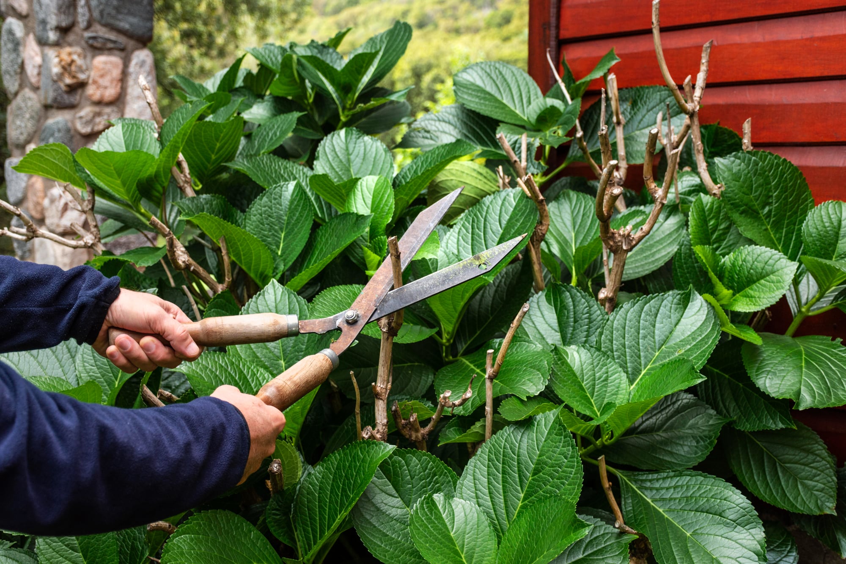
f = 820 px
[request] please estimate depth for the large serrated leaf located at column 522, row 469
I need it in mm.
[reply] 822 mm
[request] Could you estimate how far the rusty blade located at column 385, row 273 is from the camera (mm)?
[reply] 903 mm
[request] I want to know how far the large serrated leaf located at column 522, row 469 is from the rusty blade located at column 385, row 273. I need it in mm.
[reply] 255 mm
